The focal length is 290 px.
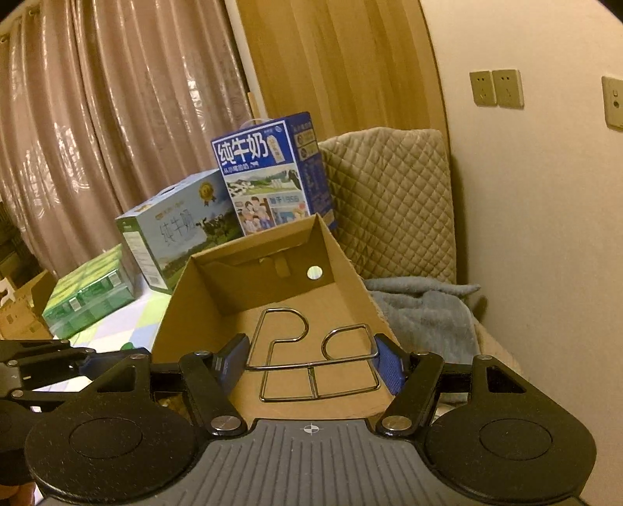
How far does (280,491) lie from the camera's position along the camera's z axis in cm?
3.9

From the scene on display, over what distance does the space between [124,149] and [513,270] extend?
1.795m

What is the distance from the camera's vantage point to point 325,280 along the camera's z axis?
19.56 inches

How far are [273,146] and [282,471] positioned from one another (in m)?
0.579

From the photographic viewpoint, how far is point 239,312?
0.492 metres

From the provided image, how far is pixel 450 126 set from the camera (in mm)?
716

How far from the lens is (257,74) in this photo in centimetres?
58.5

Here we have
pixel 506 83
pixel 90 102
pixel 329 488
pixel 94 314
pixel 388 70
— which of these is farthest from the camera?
pixel 90 102

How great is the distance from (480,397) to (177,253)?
0.647 metres

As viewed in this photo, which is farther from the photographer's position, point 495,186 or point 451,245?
point 451,245

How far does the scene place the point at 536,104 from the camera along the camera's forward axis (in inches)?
15.30

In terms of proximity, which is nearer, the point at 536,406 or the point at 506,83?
the point at 536,406

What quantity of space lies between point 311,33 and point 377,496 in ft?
2.645

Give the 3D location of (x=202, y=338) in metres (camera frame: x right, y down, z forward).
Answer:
(-0.151, 0.095, 0.377)

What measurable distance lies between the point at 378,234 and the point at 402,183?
0.491ft

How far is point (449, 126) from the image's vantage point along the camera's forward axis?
72.0 cm

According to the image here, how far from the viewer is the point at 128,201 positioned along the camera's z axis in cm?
132.7

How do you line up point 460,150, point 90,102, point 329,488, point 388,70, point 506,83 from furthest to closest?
point 90,102 > point 460,150 > point 388,70 > point 506,83 > point 329,488

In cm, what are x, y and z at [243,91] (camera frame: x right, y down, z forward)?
(-34.2, -89.1, 123.9)

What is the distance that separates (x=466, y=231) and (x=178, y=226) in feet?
2.712

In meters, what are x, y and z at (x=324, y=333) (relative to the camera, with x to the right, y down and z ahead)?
(0.018, 0.091, 0.406)

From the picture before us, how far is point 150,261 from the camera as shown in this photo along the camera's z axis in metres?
0.573

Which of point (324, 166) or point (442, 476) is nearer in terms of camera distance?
point (442, 476)
